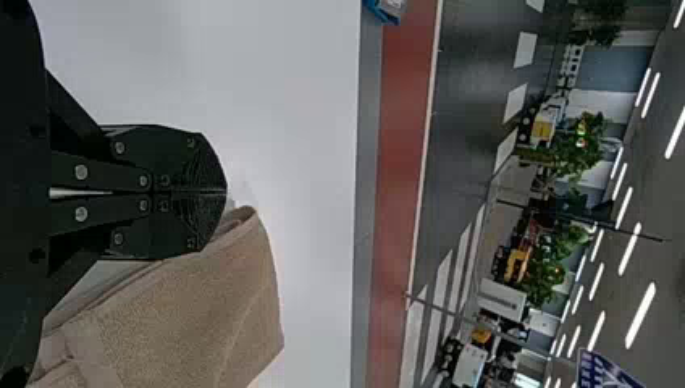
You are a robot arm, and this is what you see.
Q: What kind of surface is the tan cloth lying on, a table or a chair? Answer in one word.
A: Table
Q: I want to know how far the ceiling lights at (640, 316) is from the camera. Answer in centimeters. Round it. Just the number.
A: 557
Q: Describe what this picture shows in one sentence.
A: A sideways view shows a black gripper at a folded tan cloth on a white surface, with a large indoor space behind it containing green plants, road-like floor markings and rows of bright ceiling lights.
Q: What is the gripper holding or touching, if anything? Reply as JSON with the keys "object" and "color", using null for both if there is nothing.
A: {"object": "cloth", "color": "tan"}
